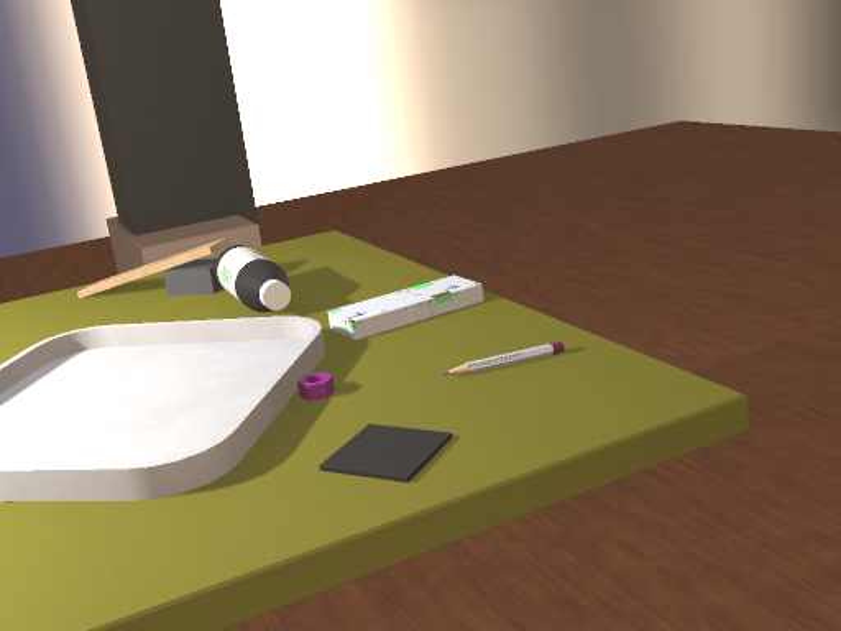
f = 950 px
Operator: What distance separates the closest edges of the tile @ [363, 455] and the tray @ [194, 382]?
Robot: Approx. 6.7 centimetres
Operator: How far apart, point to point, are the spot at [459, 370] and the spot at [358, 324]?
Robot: Approx. 15.4 centimetres
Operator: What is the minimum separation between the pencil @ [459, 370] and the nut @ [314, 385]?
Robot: Approx. 8.9 centimetres
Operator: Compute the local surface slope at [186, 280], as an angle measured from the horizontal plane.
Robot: Approx. 90°
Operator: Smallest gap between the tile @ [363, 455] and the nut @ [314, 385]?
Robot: Approx. 7.8 centimetres
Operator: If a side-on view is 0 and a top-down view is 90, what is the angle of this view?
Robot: Approx. 18°
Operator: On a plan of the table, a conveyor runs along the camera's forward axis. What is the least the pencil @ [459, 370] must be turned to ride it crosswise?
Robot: Approx. 17°
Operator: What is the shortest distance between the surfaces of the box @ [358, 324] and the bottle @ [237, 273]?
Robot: Approx. 6.5 centimetres
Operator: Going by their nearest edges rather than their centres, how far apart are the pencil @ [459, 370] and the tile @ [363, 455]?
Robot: Approx. 9.6 centimetres
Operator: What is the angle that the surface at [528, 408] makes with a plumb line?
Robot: Approx. 90°
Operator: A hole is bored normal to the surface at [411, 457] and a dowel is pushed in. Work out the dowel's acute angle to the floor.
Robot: Approx. 89°
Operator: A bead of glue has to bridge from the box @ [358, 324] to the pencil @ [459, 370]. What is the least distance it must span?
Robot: Approx. 14.7 centimetres
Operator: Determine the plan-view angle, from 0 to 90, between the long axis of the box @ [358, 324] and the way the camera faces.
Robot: Approx. 61°
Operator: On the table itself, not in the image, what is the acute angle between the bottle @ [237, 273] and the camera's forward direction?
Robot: Approx. 23°
